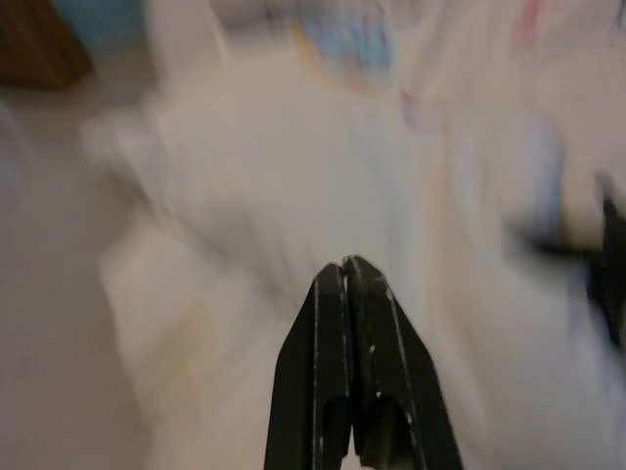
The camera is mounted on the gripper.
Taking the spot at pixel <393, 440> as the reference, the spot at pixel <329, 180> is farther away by 30.1 centimeters.
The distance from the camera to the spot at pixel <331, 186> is 36.4 centimeters.
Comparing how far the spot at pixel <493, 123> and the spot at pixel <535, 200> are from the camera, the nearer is the spot at pixel <535, 200>.
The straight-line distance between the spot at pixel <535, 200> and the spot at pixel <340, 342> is 32.9 centimeters.
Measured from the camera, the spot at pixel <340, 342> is 7.4 centimeters away.
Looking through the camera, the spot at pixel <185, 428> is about 26.1 centimeters away.
